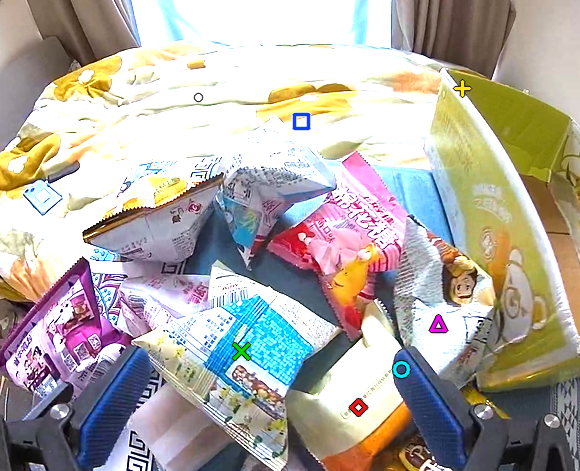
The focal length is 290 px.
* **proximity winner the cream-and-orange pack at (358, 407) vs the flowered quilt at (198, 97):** The cream-and-orange pack
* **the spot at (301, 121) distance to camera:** 63.2cm
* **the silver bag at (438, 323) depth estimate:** 14.7cm
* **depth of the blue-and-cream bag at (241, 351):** 14.1cm
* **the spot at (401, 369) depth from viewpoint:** 10.1cm
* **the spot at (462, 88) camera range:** 24.2cm
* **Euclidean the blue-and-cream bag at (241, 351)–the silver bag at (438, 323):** 11.4cm
